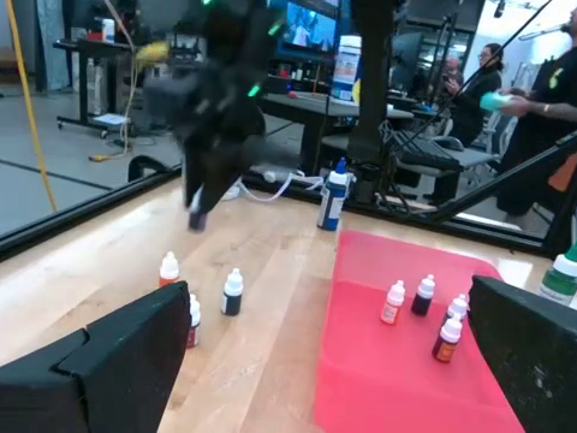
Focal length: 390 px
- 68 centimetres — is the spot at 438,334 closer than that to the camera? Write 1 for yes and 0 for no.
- 1
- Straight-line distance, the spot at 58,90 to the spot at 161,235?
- 407.0 centimetres.
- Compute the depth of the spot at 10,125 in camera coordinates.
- 330.9 centimetres.
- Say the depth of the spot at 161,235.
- 50.8 centimetres.
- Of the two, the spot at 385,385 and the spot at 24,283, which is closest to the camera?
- The spot at 385,385.
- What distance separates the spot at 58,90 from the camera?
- 377.9 centimetres.
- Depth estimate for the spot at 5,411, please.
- 4.6 centimetres.
